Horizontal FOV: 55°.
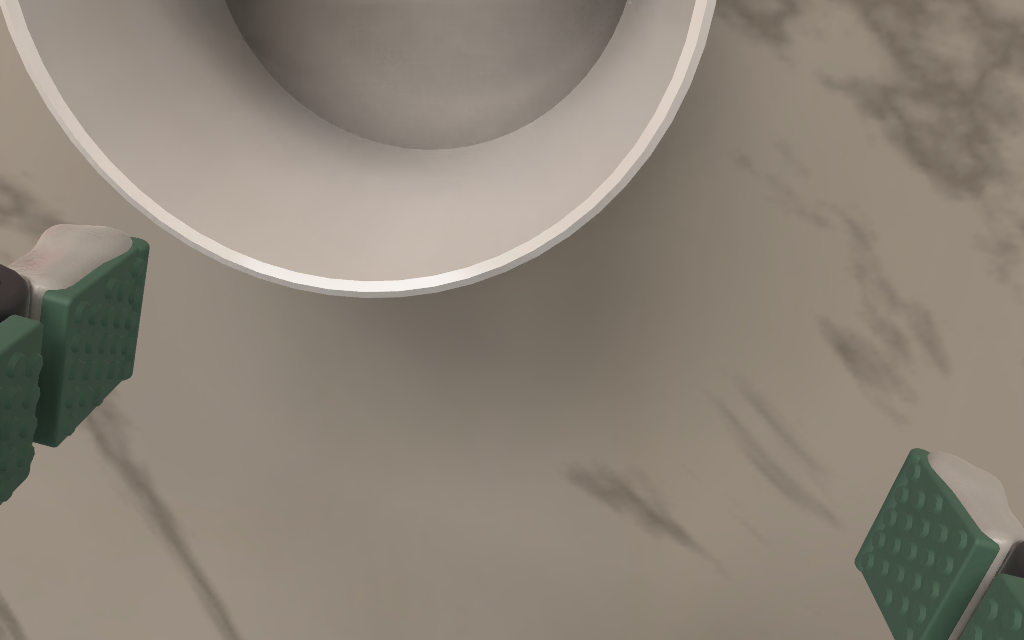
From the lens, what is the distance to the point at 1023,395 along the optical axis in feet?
0.898

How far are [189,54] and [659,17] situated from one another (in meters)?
0.098

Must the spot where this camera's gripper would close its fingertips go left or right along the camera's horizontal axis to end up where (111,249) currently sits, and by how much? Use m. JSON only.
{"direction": "left", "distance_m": 0.056}

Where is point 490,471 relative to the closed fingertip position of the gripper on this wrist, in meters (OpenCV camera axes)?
(-0.008, 0.031, 0.141)

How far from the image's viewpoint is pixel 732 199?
0.255 m

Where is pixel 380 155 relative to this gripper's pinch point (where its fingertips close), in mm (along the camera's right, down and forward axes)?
(-33, -53, 88)

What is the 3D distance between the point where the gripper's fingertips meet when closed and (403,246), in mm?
47

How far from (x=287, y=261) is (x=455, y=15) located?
0.309 ft

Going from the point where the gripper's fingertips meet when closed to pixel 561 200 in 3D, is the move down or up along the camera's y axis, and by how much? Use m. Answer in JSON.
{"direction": "up", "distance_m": 0.034}

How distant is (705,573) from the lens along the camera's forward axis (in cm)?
30.1

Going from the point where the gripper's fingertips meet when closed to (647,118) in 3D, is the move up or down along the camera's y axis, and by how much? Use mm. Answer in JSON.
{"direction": "up", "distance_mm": 46}

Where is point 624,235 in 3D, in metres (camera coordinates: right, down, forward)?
(0.030, -0.022, 0.260)

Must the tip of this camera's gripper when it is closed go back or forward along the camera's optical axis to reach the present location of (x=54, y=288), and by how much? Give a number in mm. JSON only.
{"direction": "back", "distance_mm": 29}

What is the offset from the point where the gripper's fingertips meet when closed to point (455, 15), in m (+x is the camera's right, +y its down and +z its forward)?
(-0.015, -0.086, 0.085)

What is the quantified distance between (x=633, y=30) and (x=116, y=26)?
0.334 ft

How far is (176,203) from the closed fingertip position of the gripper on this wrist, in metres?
0.069

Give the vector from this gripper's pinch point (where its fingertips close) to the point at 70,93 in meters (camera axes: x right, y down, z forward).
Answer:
(-0.073, -0.050, 0.009)

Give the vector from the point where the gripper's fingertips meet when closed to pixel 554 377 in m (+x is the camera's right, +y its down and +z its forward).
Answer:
(0.011, 0.003, 0.128)

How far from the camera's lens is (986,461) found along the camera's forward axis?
0.282 meters

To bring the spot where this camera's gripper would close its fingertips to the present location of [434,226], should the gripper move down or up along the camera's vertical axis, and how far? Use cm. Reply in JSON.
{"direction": "up", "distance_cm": 3.2}
